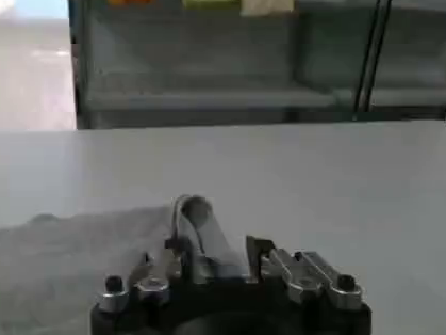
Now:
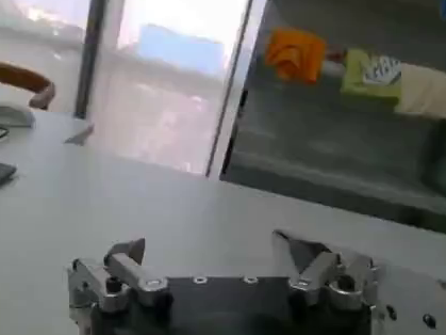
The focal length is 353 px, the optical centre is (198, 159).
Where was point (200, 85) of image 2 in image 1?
[51, 32]
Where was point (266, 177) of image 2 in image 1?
[146, 114]
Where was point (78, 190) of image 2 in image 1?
out of view
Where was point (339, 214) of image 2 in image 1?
[166, 133]
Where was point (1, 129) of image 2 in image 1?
out of view
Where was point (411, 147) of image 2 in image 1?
[277, 49]
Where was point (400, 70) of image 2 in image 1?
out of view
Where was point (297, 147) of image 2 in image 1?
[167, 75]
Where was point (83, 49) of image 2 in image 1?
out of view
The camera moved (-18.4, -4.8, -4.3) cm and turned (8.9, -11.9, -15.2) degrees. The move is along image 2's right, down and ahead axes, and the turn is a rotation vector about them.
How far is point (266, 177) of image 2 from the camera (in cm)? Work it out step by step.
In image 1: (146, 114)
Lens distortion: small
With the camera's turn undone = (146, 114) rotated by (-8.9, 11.9, 15.2) degrees = (225, 167)
Parallax in x = 225 - 266 = -41 px
Pixels from centre = 225 - 198 = 27 px
Depth = (focal length * move right - pixels from centre * move ahead) / parallax = (353 * (-18.4) - 27 * (-4.3)) / (-41) = (-6495.2 - (-116.1)) / (-41) = -6379.1 / (-41) = 155.6 cm
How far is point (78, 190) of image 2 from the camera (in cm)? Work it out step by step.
In image 1: out of view, so can't triangulate
Depth by eye: about 46.8 cm
